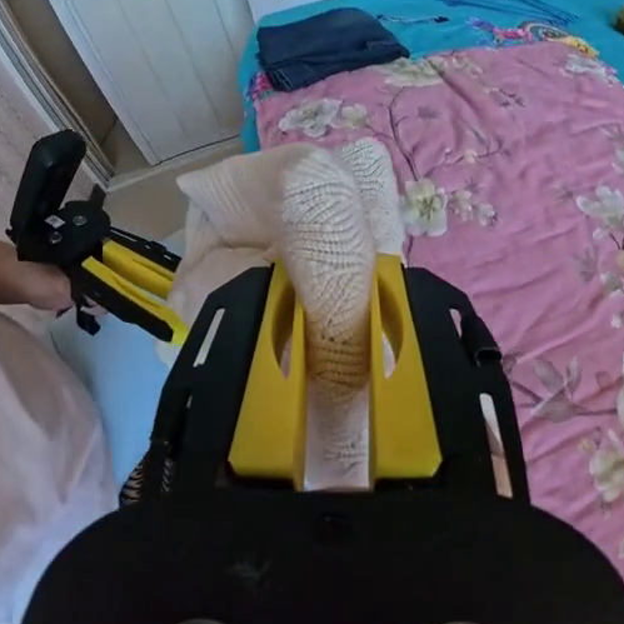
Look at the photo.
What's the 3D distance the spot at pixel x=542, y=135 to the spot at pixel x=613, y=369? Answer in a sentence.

I'd say 0.39 m.

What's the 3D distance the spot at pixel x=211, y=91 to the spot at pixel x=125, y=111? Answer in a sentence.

I'd say 0.39 m.

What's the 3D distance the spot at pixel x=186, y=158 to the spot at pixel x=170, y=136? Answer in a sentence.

I'd say 0.14 m.

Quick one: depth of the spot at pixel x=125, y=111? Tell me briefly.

Roughly 1.23 m.

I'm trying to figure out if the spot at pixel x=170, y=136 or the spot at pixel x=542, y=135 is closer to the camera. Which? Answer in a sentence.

I'd say the spot at pixel x=542, y=135.

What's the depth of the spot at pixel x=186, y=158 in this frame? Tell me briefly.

1.53 m, roughly.

